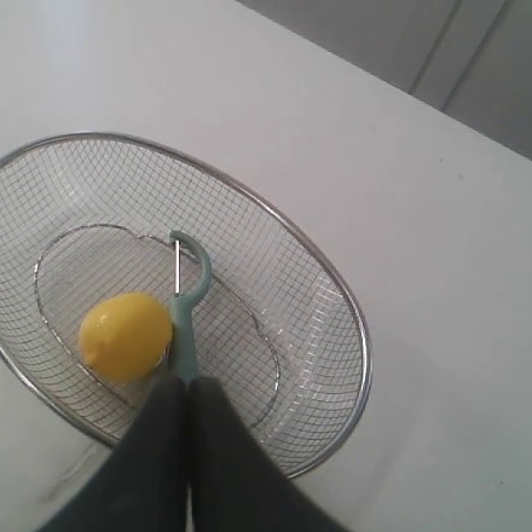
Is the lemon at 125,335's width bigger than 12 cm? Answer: no
